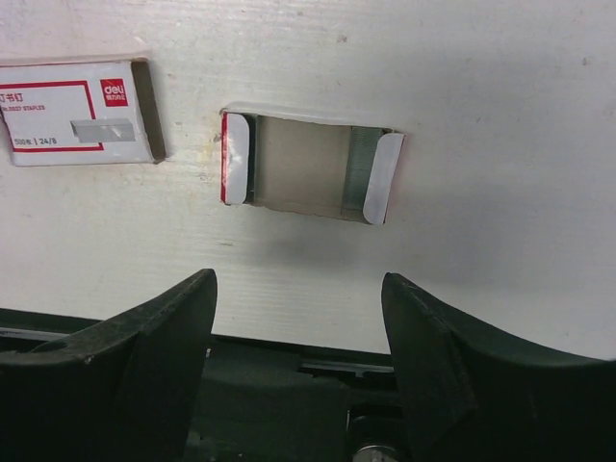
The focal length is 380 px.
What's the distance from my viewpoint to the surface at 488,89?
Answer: In camera coordinates, the surface at 488,89 has a depth of 140 mm.
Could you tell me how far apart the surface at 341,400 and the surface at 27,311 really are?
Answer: The distance of the surface at 341,400 from the surface at 27,311 is about 185 mm.
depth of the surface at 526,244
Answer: From where the picture was taken, the surface at 526,244 is about 165 mm away.
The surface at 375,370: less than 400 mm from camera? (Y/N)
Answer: Y.
